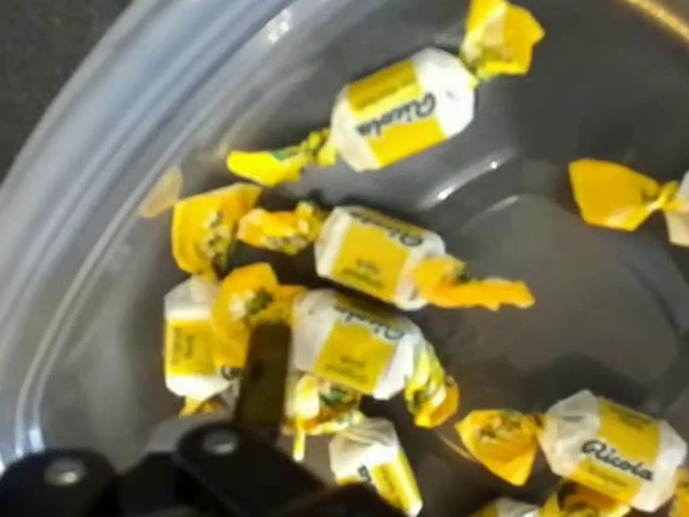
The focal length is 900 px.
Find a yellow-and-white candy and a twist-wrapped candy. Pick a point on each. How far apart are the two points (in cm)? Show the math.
Yellow-and-white candy: at (615, 449), depth ≈ 17.1 cm
Twist-wrapped candy: at (408, 106), depth ≈ 15.6 cm
Difference in the image plane ≈ 7.4 cm
Depth difference = 17.1 − 15.6 = 1.5 cm
Total distance = √(difference in the image plane² + depth difference²) = √(7.4² + 1.5²) = 7.6 cm
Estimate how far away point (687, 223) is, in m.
0.16
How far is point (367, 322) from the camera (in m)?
0.17
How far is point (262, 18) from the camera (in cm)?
16.0
